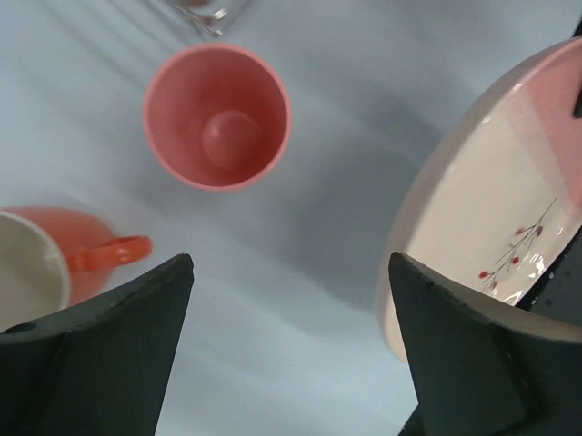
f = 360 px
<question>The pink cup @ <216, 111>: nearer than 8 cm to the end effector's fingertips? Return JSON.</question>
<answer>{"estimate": false}</answer>
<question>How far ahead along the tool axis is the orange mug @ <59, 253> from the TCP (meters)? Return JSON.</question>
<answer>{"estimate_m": 0.028}</answer>
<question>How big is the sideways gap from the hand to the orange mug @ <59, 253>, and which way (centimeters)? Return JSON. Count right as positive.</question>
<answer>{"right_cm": -12.6}</answer>
